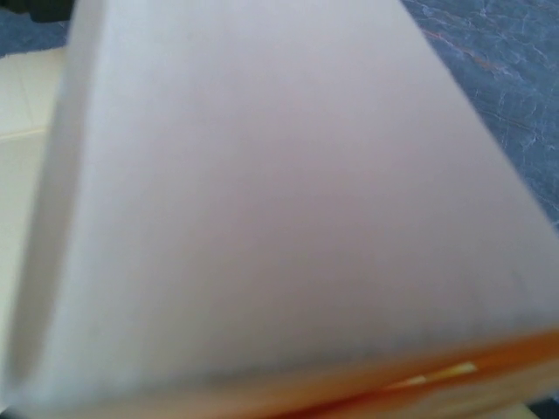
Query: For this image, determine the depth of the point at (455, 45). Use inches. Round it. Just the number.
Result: 11
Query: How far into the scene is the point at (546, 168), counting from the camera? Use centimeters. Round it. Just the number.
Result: 24
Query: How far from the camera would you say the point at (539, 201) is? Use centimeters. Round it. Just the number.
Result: 23
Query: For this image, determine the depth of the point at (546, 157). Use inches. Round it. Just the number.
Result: 9
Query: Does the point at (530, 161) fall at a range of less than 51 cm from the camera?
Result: Yes
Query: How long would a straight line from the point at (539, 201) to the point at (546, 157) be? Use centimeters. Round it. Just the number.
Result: 4
